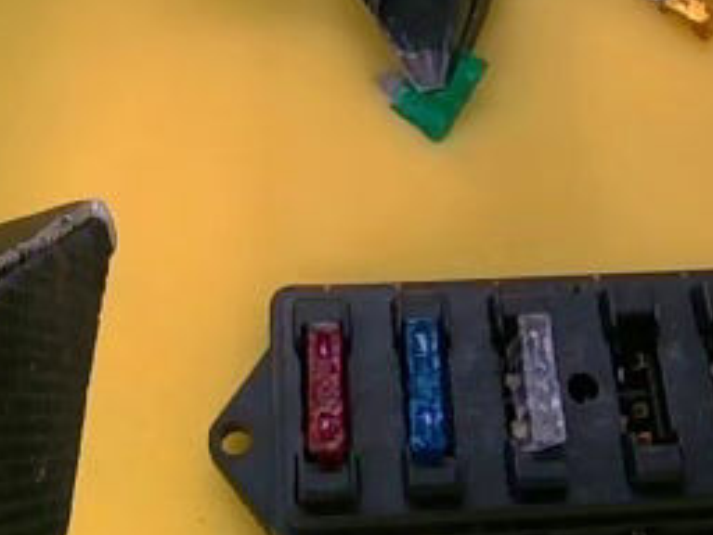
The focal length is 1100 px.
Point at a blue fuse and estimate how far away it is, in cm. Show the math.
Pixel: (427, 377)
Edge pixels: (422, 318), (431, 462)
Size in pixels = sqrt((431 - 422)**2 + (462 - 318)**2) = 144 px
True size ~ 2.2 cm
Distance = focal length * true size / size in pixels = 1100 * 2.2 / 144 = 16.8 cm
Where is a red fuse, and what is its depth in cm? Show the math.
Pixel: (327, 413)
Edge pixels: (325, 324), (325, 466)
Size in pixels = 466 - 324 = 142 px
True size ~ 2.1 cm
Distance = focal length * true size / size in pixels = 1100 * 2.1 / 142 = 16.3 cm
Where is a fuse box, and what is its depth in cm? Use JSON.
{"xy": [508, 438], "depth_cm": 16.1}
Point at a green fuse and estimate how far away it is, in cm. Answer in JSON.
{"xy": [433, 112], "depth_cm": 21.4}
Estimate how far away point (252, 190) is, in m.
0.204
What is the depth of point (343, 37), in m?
0.222
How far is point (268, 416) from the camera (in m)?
0.180
